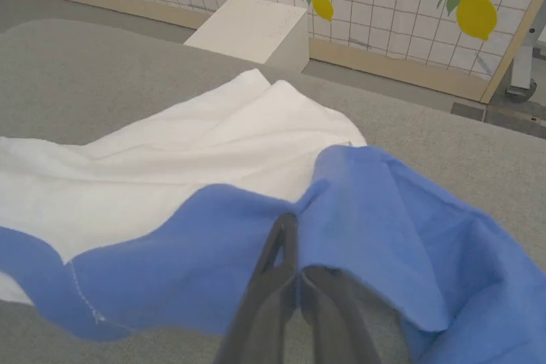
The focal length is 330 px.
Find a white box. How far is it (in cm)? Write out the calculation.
Location: (256, 30)
Edge pixels: (207, 19), (308, 41)
Span in pixels = √((308 − 207)² + (41 − 19)²) = 103 px
Real span ≈ 26.3 cm
Distance from the camera = focal length × real span / span in pixels = 330 × 26.3 / 103 = 84.3 cm
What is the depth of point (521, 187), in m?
0.270
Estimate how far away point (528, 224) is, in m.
0.249
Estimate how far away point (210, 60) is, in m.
0.401
